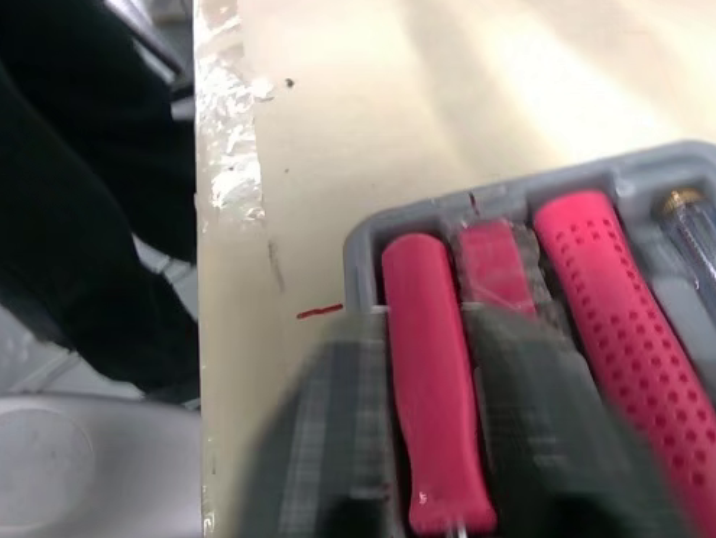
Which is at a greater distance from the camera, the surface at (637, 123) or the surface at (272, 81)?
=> the surface at (272, 81)
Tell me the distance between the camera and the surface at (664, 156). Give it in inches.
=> around 6.0in
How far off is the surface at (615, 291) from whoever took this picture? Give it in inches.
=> around 5.2in
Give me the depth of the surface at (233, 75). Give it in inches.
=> around 11.4in
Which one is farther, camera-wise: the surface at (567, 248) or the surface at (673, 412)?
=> the surface at (567, 248)
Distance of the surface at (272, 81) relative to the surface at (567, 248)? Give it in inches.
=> around 7.2in
